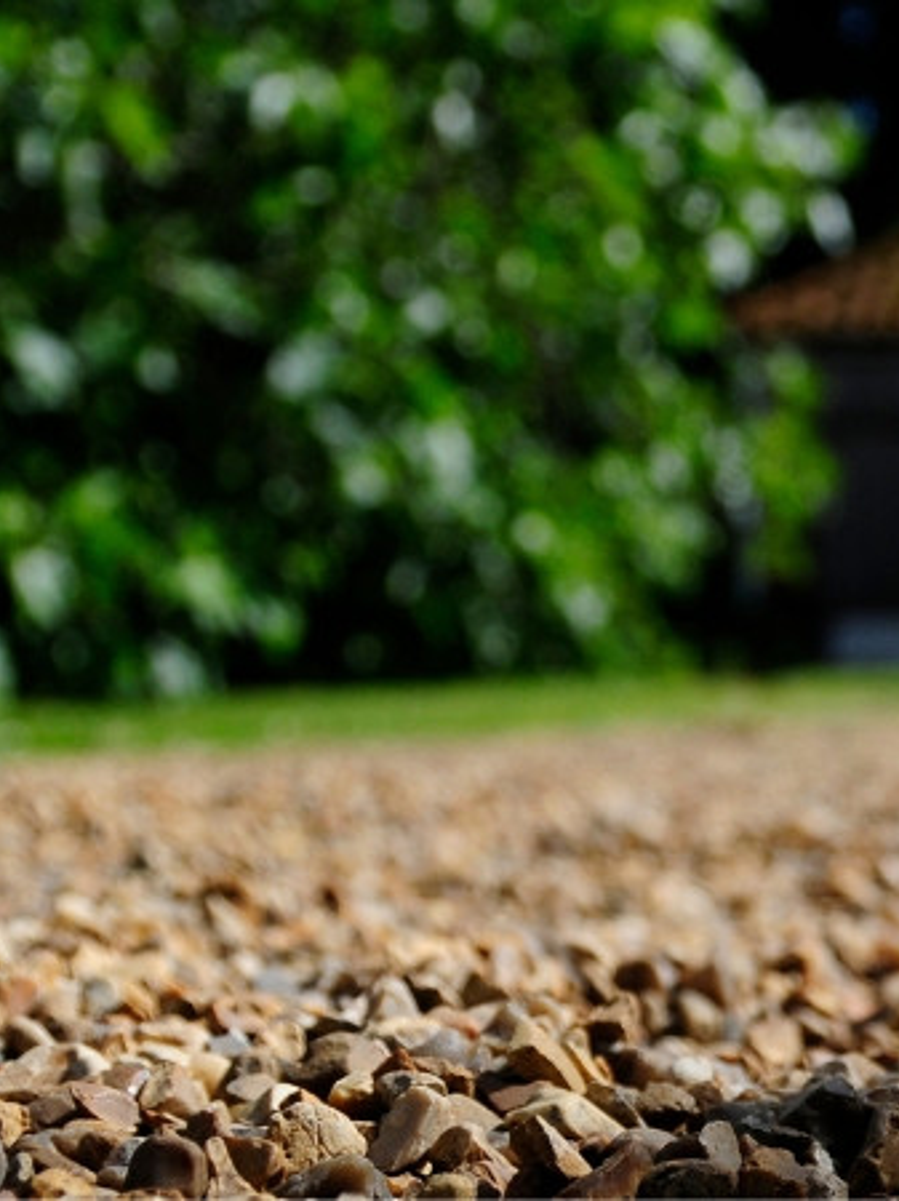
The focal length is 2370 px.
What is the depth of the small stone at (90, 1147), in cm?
226.6
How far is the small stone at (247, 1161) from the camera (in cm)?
221.5
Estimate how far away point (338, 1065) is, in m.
2.602
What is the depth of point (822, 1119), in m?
2.363
